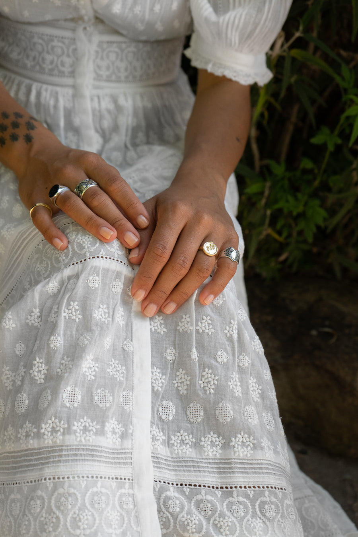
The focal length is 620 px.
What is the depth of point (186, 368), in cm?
58.8
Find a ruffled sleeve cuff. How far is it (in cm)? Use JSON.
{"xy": [228, 61], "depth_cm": 75.7}
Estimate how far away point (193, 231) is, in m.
0.636
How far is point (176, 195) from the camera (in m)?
0.659
